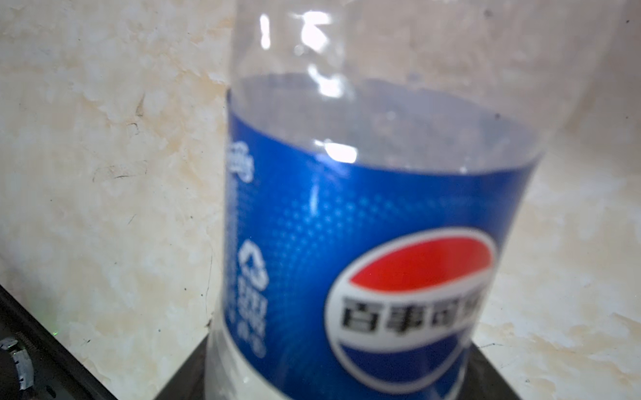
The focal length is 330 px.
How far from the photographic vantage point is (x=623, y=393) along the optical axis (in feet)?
0.64

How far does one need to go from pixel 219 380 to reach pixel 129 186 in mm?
291

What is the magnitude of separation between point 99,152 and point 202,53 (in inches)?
5.67

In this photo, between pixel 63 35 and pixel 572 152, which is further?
pixel 63 35

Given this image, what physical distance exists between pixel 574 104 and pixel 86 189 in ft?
1.35

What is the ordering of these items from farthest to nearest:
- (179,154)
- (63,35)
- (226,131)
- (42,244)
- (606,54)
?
(42,244)
(63,35)
(179,154)
(226,131)
(606,54)

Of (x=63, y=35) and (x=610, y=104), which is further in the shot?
(x=63, y=35)

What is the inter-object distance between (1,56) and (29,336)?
0.944 feet

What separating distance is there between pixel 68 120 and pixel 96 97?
43mm

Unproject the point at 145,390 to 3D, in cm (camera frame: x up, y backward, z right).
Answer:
(-16.0, -33.0, -15.9)

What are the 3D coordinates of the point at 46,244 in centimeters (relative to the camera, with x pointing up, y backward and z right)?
(-4.1, -36.1, -28.5)

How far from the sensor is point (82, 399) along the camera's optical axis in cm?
35.0

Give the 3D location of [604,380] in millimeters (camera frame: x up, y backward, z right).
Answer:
(-97, -198, 166)

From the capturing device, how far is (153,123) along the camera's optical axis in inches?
11.63

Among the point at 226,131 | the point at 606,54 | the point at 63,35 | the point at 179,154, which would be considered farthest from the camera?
the point at 63,35

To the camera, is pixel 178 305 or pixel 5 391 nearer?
pixel 178 305

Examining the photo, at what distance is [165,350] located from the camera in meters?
0.32

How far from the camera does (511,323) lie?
0.21 metres

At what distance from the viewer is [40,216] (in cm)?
36.0

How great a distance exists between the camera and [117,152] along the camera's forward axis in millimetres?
314

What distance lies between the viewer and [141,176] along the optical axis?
30.7 centimetres

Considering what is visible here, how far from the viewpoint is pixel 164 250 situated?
0.30m

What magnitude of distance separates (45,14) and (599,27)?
1.594 feet
